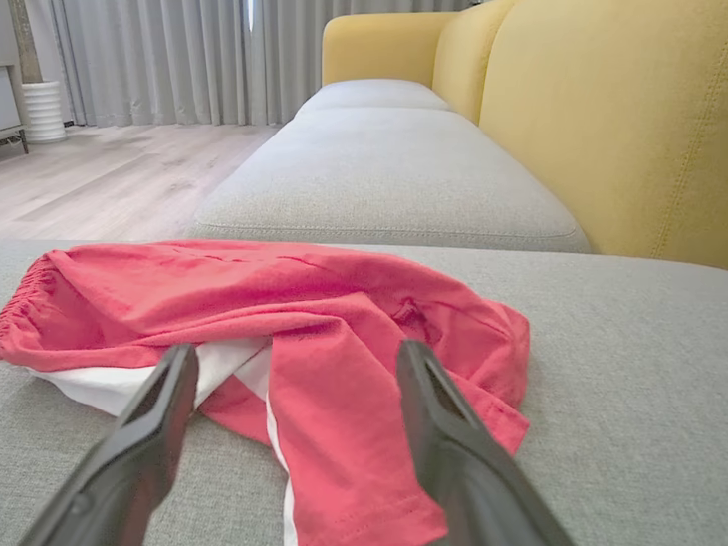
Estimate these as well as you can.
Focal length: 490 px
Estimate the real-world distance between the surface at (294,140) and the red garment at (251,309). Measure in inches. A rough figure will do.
35
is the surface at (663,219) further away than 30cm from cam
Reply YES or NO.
YES
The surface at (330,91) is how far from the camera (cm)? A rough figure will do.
227
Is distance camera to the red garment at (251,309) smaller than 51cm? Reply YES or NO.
YES
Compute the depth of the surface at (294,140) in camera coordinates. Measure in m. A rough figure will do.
1.07
